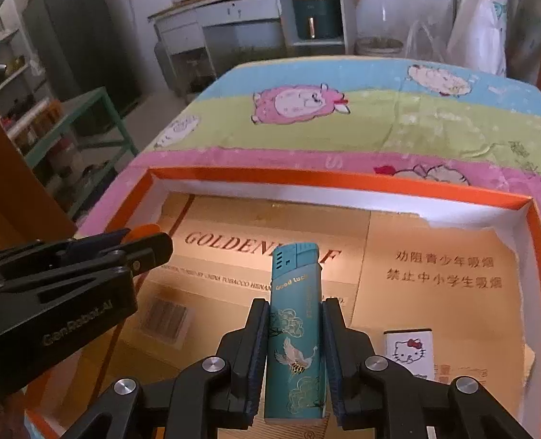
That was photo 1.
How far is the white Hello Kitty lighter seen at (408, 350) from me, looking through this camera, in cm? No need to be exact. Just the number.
12
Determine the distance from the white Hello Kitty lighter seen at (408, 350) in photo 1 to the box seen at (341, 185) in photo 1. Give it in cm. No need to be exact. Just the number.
11
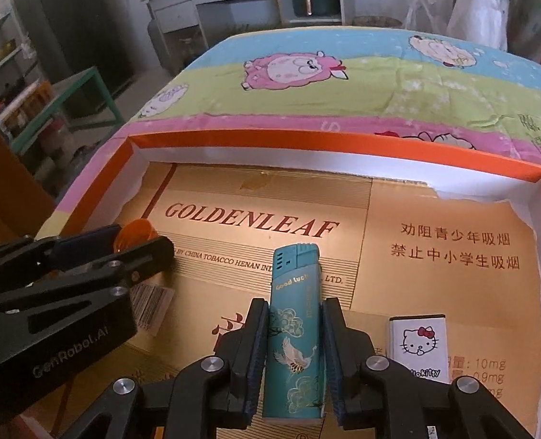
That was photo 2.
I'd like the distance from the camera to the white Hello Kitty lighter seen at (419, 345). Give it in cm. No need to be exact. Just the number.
10
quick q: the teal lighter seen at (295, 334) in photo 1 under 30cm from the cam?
yes
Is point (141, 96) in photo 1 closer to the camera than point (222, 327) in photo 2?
no
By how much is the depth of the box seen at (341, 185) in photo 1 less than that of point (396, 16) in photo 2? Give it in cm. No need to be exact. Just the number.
118
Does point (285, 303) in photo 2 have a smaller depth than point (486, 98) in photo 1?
yes
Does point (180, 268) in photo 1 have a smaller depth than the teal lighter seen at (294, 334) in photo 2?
no
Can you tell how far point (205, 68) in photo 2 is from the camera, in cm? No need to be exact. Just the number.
36
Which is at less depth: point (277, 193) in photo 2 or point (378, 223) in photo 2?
point (378, 223) in photo 2
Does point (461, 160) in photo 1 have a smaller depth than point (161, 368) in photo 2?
no
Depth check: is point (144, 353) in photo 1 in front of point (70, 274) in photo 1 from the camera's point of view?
no
